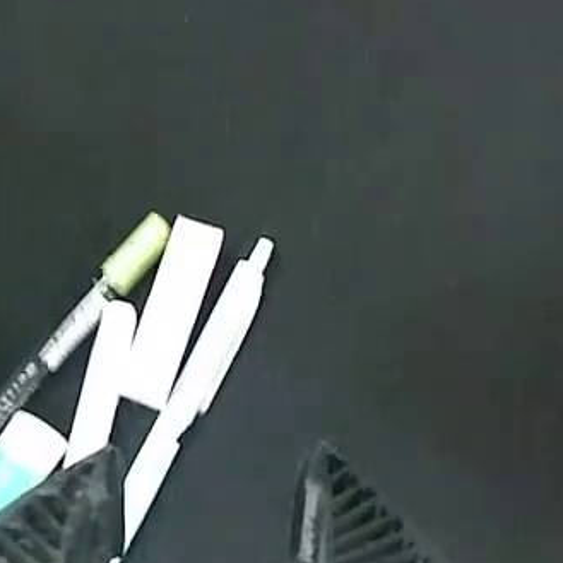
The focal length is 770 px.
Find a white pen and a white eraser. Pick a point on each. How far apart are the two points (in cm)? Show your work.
White pen: pixel (221, 339), depth ≈ 26.0 cm
White eraser: pixel (190, 257), depth ≈ 25.8 cm
Gap in the image plane ≈ 2.9 cm
Depth gap = 26.0 − 25.8 = 0.2 cm
Total distance = √(gap in the image plane² + depth gap²) = √(2.9² + 0.2²) = 2.9 cm
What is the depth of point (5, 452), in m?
0.245
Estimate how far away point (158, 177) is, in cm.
26.1
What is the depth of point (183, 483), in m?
0.263
